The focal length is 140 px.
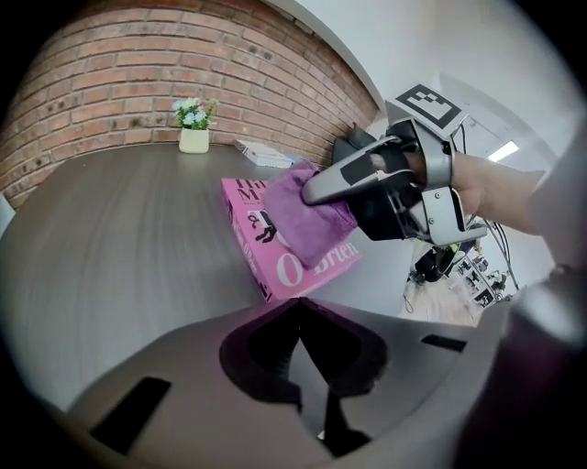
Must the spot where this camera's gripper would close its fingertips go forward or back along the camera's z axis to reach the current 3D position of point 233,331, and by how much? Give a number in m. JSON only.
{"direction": "back", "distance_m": 0.054}

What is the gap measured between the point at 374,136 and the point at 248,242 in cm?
142.0

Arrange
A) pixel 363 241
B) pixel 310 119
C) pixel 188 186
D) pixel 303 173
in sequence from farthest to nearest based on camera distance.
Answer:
pixel 310 119 > pixel 363 241 > pixel 188 186 > pixel 303 173

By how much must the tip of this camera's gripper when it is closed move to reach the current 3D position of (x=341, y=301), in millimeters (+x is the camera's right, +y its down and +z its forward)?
(54, 44, 61)

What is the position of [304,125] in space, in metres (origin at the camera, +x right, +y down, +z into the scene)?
(0.047, -0.610, 0.695)

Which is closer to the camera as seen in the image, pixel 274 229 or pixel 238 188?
pixel 274 229

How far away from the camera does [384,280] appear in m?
0.235

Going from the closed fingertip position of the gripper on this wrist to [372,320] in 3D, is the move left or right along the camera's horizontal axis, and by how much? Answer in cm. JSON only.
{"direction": "right", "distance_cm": 3.4}

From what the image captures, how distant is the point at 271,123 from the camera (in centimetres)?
58.7

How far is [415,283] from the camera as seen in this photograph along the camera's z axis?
1.680 m

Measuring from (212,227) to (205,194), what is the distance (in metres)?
0.095

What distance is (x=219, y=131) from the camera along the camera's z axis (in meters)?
0.478

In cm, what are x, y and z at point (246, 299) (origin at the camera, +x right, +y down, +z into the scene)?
(-5.2, 7.2, 13.2)

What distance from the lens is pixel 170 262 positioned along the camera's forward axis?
122 mm

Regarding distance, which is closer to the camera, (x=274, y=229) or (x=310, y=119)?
(x=274, y=229)

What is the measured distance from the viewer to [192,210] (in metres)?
0.191

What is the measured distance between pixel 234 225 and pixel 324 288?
0.154 meters

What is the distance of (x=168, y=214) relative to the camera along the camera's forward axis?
0.165 metres

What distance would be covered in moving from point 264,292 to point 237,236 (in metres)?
0.090

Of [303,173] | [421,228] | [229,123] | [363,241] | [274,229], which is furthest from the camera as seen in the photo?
[229,123]

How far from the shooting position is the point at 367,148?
103 mm

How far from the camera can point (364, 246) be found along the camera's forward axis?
0.986 ft

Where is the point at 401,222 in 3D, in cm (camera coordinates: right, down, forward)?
(12.2, -0.9, 13.9)

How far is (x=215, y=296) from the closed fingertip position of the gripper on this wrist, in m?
0.091

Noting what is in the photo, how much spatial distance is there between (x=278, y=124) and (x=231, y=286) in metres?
0.772

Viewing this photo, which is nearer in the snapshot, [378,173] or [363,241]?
[378,173]

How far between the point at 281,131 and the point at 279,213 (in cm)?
72.8
